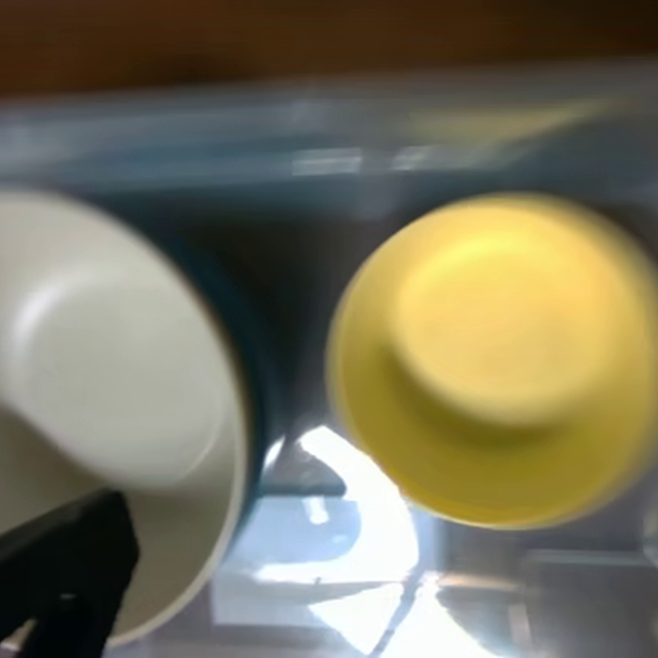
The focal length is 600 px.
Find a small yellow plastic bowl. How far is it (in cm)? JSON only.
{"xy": [509, 355], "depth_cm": 25.8}
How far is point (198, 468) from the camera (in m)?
0.277
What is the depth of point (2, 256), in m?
0.230
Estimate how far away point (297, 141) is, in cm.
28.4
